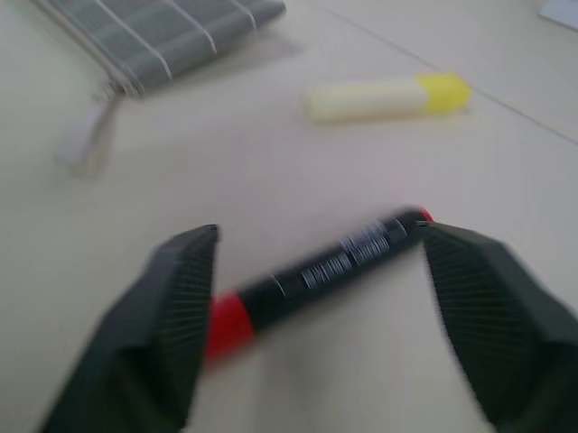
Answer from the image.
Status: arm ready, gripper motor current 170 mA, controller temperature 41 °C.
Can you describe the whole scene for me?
Two dark gripper fingers reach in from the bottom of the view, with a black and red marker lying between them on a pale surface. Further back are a whitish pen-like object with a yellow end and, at the upper left, a grey item with a pattern of light lines and a small strap or tab. The image is quite blurry.

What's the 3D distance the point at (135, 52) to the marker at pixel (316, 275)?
About 16.8 cm.

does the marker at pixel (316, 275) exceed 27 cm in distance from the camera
No

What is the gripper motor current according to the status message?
170 mA

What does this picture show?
It shows a blurry close-up of a pale tabletop with a black and red marker between two dark gripper fingers, a yellow-ended pen-like object and a grey checked item behind it.

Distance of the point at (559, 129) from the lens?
Roughly 23.8 cm.

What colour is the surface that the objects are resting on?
The surface is a pale, whitish grey.

